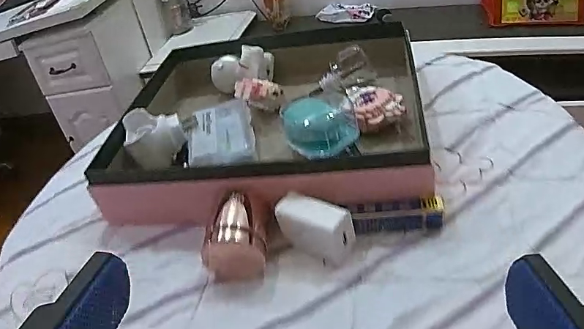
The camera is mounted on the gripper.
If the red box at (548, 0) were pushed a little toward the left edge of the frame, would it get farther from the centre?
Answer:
No.
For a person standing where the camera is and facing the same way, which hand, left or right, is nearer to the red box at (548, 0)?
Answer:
Right.
